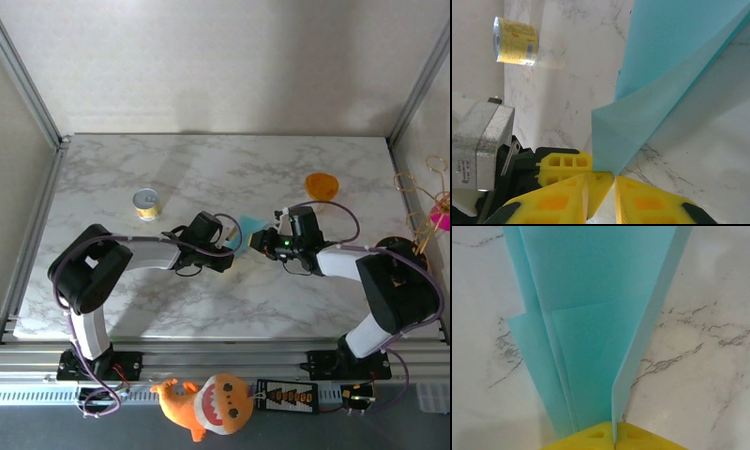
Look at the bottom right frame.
1. Distance, please: fingertips to the folded paper at (595, 287). Measure in centimetres. Answer in a sentence.
I'd put it at 5.9 centimeters.
